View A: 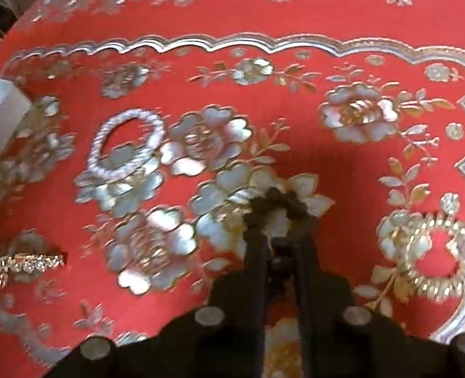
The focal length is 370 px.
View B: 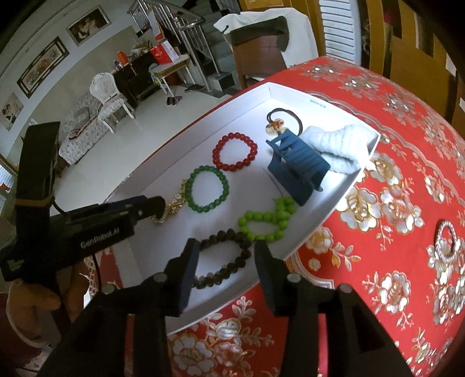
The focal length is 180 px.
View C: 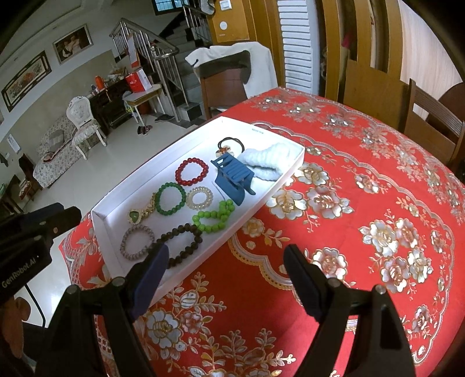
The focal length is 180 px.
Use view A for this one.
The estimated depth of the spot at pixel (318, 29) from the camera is 9.9 in.
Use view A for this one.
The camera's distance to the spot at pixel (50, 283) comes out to 8.9 in.
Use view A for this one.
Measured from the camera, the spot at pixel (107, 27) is 14.4 in away.
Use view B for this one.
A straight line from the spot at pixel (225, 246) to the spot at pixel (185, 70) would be 108.6 in long.
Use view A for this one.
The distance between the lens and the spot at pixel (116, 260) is 8.5 in.
